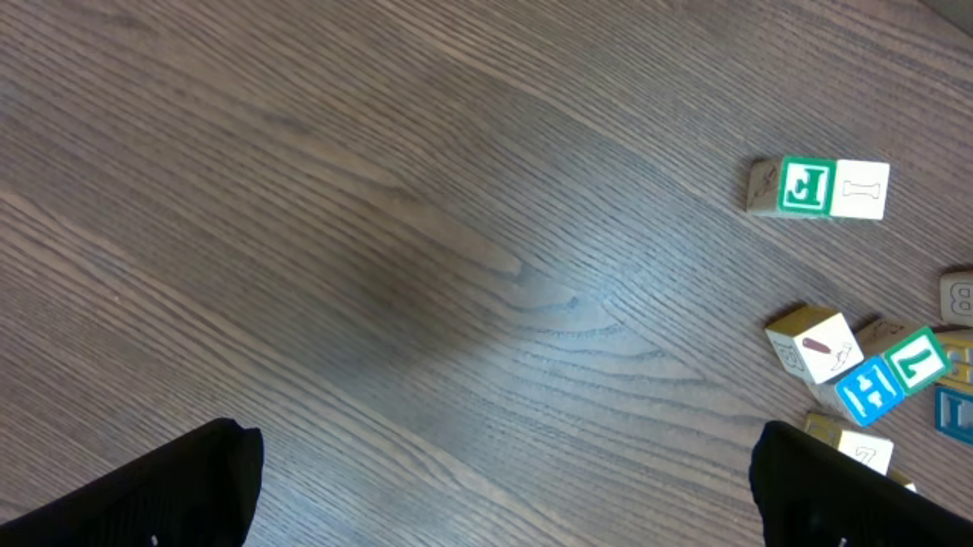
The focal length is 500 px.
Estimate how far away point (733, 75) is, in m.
0.293
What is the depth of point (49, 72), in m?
0.284
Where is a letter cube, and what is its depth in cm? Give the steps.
Pixel: (812, 339)
Opposite edges: (796, 310), (832, 377)
Size in pixels = √((832 - 796)² + (377 - 310)²) = 76 px
Real size ≈ 4.2 cm
Distance = focal length × real size / size in pixels = 500 × 4.2 / 76 = 27.6 cm
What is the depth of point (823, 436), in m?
0.287
